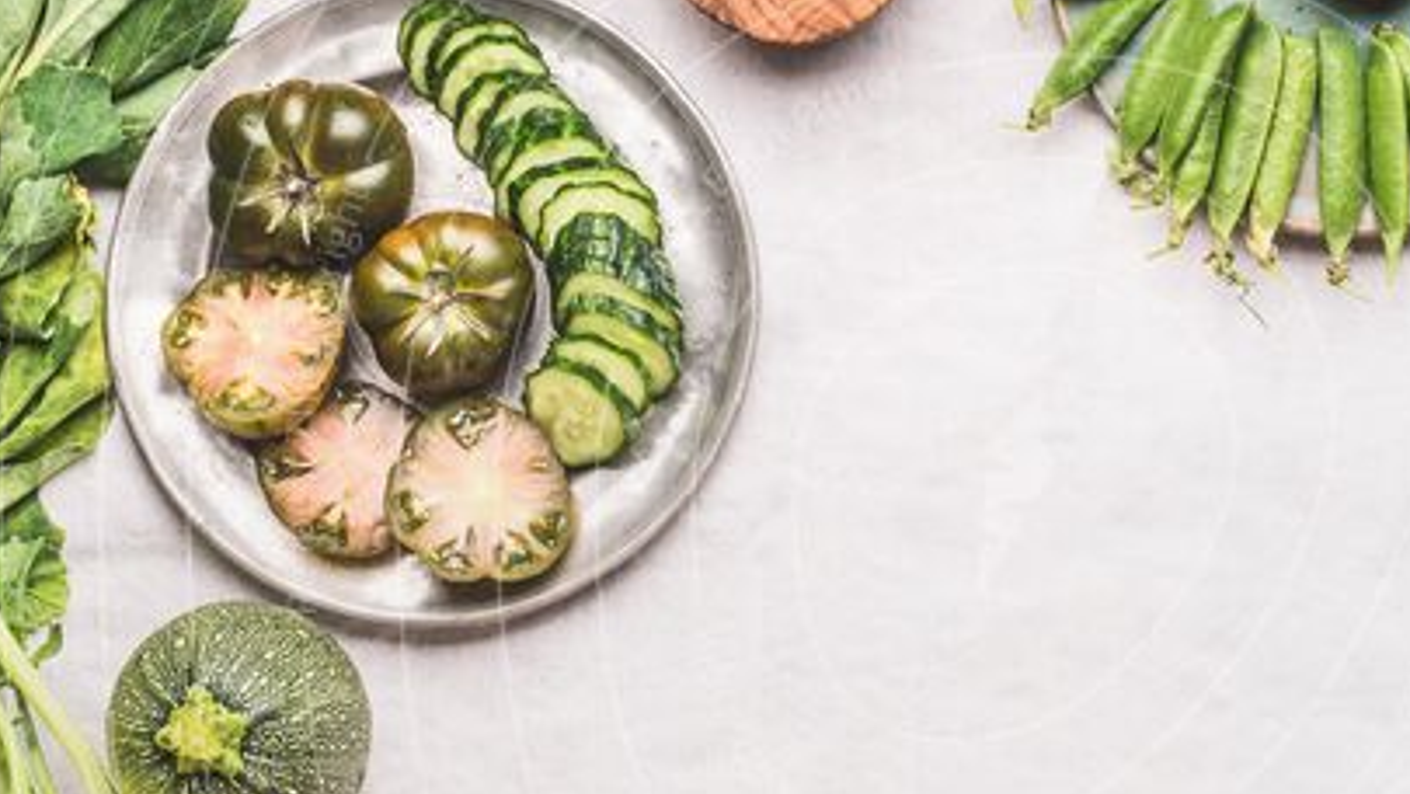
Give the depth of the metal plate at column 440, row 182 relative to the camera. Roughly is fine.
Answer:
118 cm
